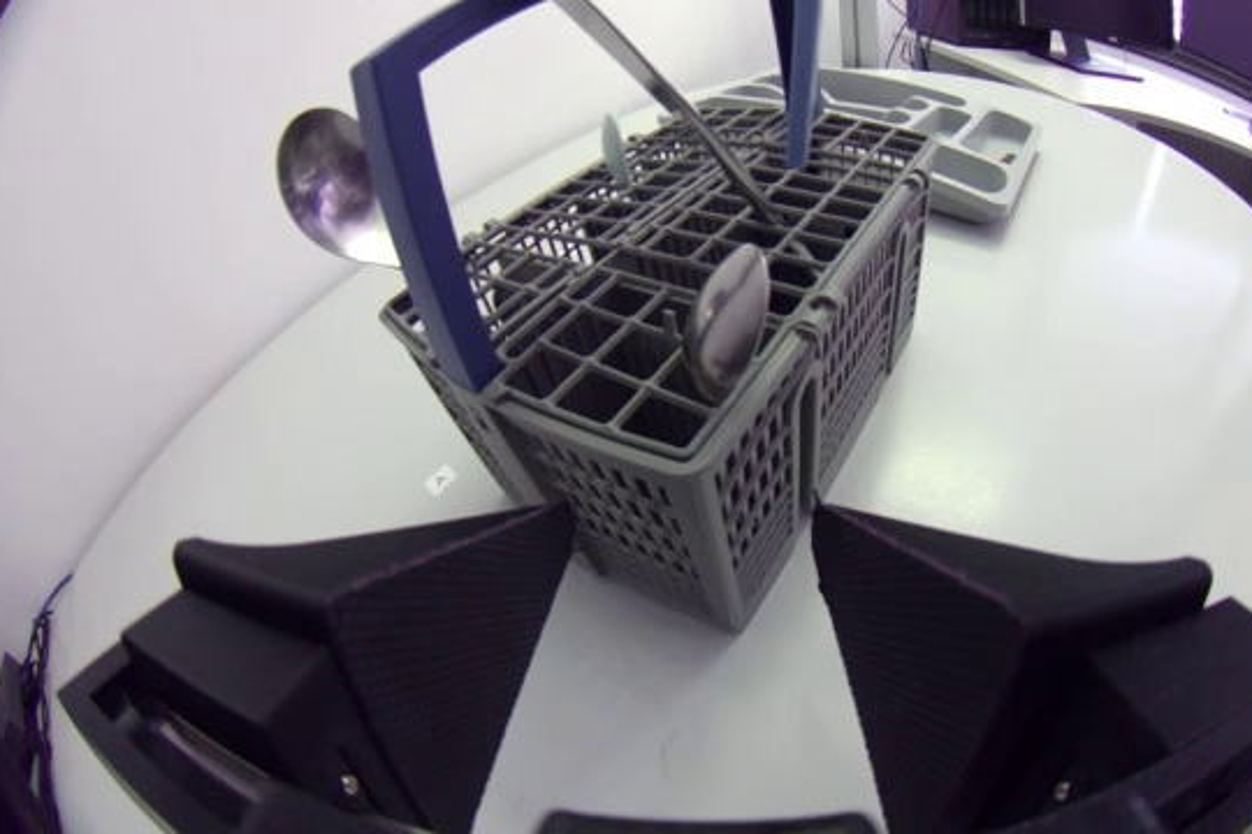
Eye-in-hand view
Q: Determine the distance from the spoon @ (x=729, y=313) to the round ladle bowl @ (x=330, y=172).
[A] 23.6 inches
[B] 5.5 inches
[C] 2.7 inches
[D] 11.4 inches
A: B
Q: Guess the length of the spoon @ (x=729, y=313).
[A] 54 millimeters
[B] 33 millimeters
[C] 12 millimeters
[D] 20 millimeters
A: B
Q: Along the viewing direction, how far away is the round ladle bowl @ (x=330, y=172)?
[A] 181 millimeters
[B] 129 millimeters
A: B
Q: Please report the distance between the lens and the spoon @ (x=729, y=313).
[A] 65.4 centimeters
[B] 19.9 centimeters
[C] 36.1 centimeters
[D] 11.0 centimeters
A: D
